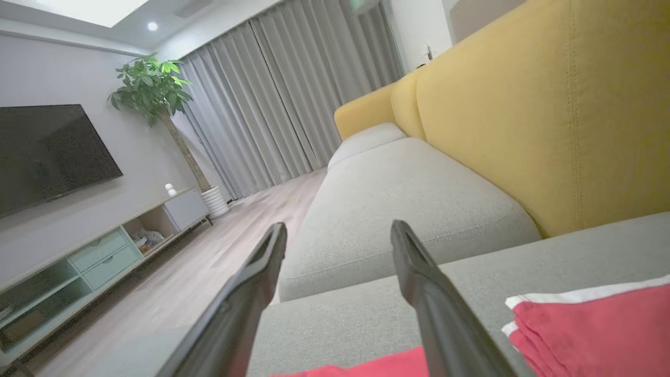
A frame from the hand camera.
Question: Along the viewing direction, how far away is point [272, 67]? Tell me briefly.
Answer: That's 332cm.

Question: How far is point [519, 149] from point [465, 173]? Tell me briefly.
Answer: Close to 20cm.

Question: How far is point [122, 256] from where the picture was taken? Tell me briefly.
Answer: It's about 194cm away.

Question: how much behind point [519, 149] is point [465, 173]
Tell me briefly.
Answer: About 20cm.

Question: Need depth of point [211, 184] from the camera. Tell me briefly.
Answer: Estimated at 362cm.

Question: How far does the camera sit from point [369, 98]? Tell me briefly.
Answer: 265cm or so.

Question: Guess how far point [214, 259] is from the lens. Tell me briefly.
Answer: 191cm, roughly.

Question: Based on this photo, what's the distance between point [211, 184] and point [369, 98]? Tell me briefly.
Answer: Best guess: 244cm.

